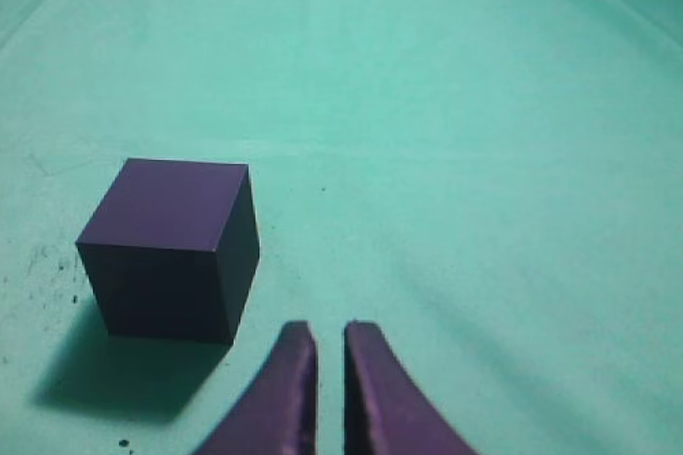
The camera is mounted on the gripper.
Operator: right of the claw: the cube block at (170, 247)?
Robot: No.
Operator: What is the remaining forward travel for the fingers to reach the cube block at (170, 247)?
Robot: 11.7 cm.
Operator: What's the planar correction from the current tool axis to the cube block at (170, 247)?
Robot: Left by 5.5 cm, down by 5.4 cm.
